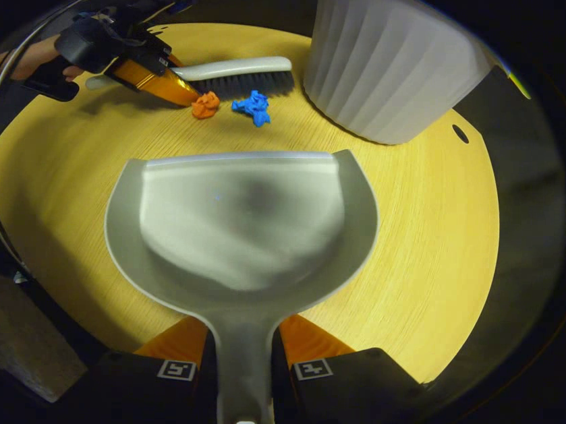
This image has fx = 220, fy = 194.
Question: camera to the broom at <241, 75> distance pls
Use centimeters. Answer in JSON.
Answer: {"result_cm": 20.9}

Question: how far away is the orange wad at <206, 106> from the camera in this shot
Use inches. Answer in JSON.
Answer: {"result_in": 8.5}

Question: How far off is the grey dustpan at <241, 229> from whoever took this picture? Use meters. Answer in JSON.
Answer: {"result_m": 0.175}

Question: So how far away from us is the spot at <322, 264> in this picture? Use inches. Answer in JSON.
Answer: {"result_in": 6.6}

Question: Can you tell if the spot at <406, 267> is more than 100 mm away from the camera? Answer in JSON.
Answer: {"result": true}

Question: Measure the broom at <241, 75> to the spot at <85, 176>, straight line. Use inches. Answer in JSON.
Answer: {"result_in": 9.4}

